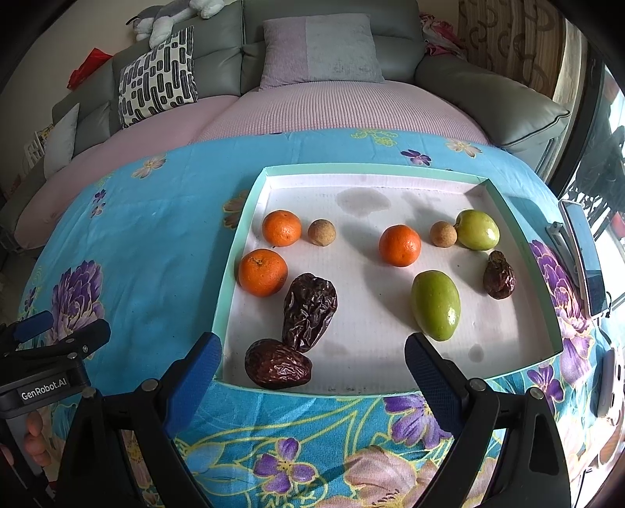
The distance between the lens and the point at <233, 224> is 253 millimetres.
The distance separating the point at <497, 314> and the point at <351, 358> is roughly 142 millimetres.
The distance from the camera to the point at <511, 343> is 150 millimetres.
Along the camera's viewing axis, the point at <321, 401> is 149 millimetres out.
